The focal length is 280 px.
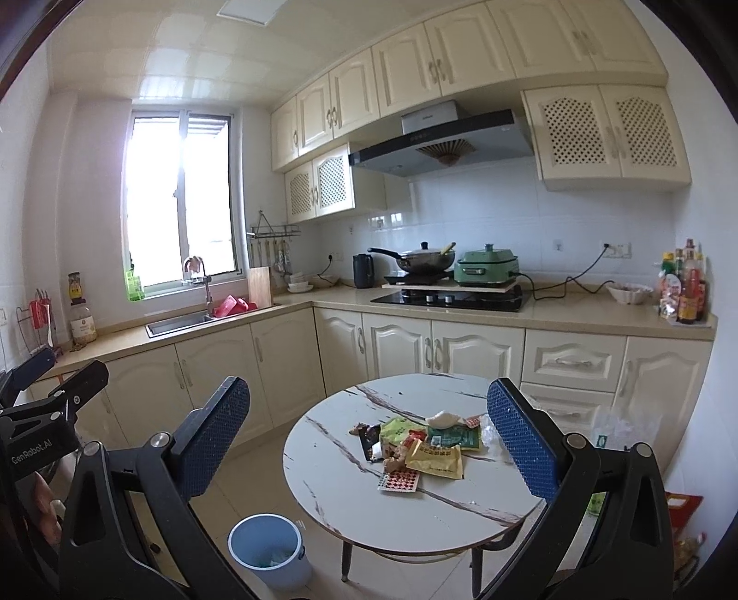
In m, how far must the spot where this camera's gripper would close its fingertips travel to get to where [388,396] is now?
0.629

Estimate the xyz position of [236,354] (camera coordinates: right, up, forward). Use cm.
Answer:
(-69.7, -31.1, 140.6)

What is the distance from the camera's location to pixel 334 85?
1.499 metres

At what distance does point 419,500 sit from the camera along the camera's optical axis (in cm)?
36.4

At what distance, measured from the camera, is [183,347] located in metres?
1.174

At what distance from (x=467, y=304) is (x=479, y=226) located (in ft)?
1.897

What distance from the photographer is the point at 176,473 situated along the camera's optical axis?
63 mm

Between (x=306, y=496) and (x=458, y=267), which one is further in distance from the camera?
(x=458, y=267)

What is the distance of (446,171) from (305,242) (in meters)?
1.355

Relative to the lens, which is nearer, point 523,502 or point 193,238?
point 523,502

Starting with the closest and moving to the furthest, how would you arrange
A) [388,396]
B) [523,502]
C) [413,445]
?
1. [523,502]
2. [413,445]
3. [388,396]

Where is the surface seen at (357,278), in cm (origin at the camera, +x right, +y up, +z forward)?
(-6.5, 13.6, 208.9)

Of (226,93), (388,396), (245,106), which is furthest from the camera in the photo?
(245,106)

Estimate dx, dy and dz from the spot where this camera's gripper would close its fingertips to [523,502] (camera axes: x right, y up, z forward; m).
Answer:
(0.245, -0.283, 0.177)

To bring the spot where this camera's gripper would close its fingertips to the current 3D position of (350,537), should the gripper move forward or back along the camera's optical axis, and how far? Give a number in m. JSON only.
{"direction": "forward", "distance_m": 0.173}

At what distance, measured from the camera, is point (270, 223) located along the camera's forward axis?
2.181 m

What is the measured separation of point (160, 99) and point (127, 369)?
1937mm

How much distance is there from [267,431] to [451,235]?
5.610 feet

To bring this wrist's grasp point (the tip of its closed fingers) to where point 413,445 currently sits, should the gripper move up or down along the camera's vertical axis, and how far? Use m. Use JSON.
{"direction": "down", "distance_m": 0.235}

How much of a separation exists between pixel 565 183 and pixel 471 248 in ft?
2.330

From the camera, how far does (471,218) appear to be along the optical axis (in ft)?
5.137

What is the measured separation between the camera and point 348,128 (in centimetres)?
147.8

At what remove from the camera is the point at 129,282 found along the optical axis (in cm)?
137.5

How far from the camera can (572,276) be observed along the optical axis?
121.8 centimetres

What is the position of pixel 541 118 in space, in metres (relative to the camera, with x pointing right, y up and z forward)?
(0.755, 0.766, 0.873)

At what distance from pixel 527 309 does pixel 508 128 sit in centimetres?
74.3

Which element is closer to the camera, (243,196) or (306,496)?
(306,496)
